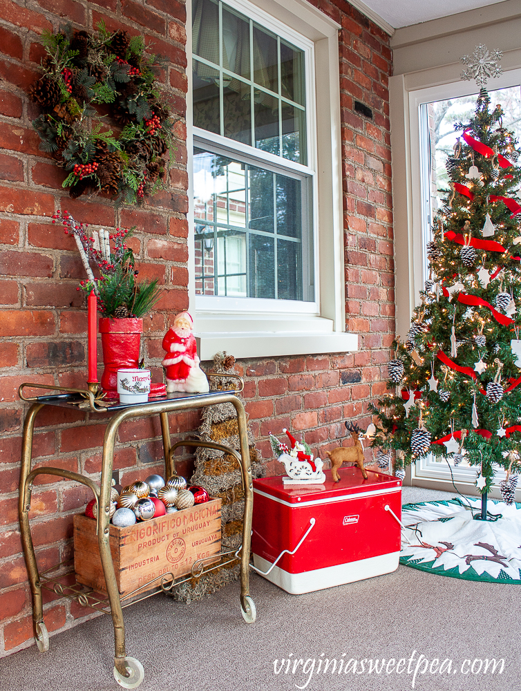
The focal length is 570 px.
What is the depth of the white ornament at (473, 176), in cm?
299.6
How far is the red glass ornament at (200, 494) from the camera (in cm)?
179.2
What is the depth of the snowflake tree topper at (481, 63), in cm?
264.6
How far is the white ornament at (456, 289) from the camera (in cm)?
304.9
